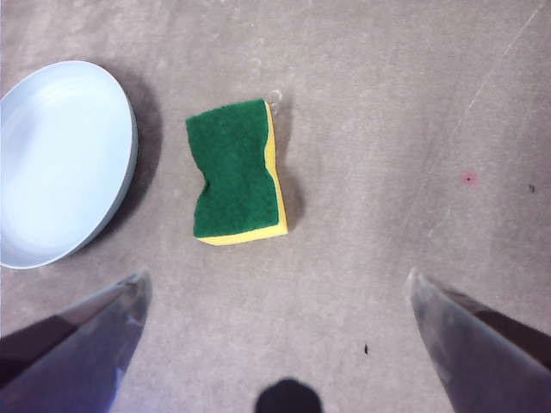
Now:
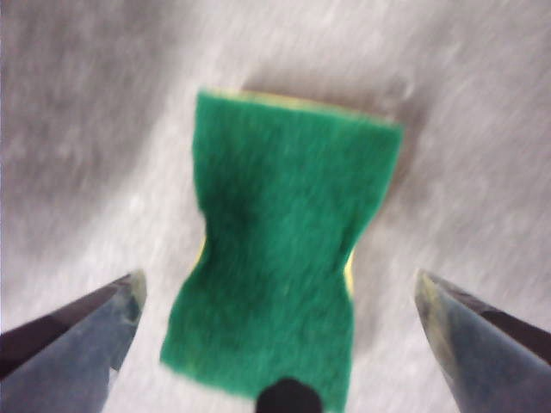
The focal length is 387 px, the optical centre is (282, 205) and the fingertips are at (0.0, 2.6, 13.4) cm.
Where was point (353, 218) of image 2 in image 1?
[257, 138]
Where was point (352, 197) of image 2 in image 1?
[253, 131]
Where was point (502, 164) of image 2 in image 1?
[331, 107]
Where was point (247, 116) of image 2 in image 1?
[204, 117]
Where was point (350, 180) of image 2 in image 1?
[249, 123]
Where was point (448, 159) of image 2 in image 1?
[307, 115]
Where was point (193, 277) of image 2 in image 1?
[201, 194]
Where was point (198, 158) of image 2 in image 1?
[191, 145]
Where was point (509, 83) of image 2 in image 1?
[321, 76]
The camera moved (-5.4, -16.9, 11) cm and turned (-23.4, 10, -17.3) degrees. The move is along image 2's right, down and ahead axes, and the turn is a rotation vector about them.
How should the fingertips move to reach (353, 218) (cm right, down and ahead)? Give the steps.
Match in image 1: (257, 138)
Lens distortion: small
Corrected for the turn = (257, 138) rotated by (23.4, -10, 17.3) degrees = (230, -68)
Parallax in y = -68 - 218 = -286 px
Pixels from centre = -68 - 205 = -273 px
Depth = (focal length * move down - pixels from centre * move ahead) / parallax = (387 * (-16.9) - (-273) * 11) / (-286) = (-6540.3 - (-3003)) / (-286) = -3537.3 / (-286) = 12.4 cm
Right of the camera = (x - centre x) * depth / focal length = (353 - 282) * 12.4 / 387 = 2.3 cm
Down from the camera = (y - centre y) * depth / focal length = (218 - 205) * 12.4 / 387 = 0.4 cm
From the fingertips = (right, down, depth) - fingertips = (2.3, 0.4, 12.4) - (0.0, 2.6, 13.4) = (2.3, -2.2, -1.0) cm
Would the fingertips close on that exact spot? no
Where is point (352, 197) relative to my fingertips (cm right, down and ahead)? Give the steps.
Match in image 1: (253, 131)
Lens distortion: small
Corrected for the turn = (253, 131) rotated by (23.4, -10, 17.3) degrees = (228, -80)
Parallax in y = -80 - 197 = -277 px
Pixels from centre = -80 - 205 = -285 px
Depth = (focal length * move down - pixels from centre * move ahead) / parallax = (387 * (-16.9) - (-285) * 11) / (-277) = (-6540.3 - (-3135)) / (-277) = -3405.3 / (-277) = 12.3 cm
Right of the camera = (x - centre x) * depth / focal length = (352 - 282) * 12.3 / 387 = 2.2 cm
Down from the camera = (y - centre y) * depth / focal length = (197 - 205) * 12.3 / 387 = -0.3 cm
From the fingertips = (right, down, depth) - fingertips = (2.2, -0.3, 12.3) - (0.0, 2.6, 13.4) = (2.2, -2.9, -1.1) cm
Would the fingertips close on that exact spot? no
